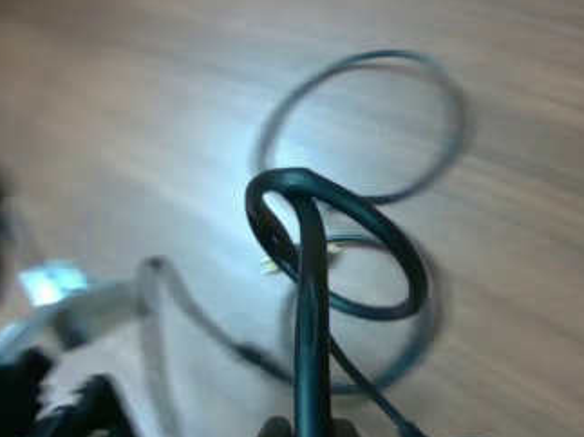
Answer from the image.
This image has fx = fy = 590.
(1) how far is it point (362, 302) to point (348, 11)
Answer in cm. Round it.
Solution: approx 29 cm
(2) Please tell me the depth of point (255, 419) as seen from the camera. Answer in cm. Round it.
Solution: 47 cm, roughly.
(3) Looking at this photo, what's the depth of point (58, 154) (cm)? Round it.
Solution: It's about 65 cm away.
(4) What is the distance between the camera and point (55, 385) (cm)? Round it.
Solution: Its depth is about 55 cm.
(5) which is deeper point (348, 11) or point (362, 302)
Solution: Point (348, 11) is farther.
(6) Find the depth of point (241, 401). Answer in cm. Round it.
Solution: It's about 48 cm away.
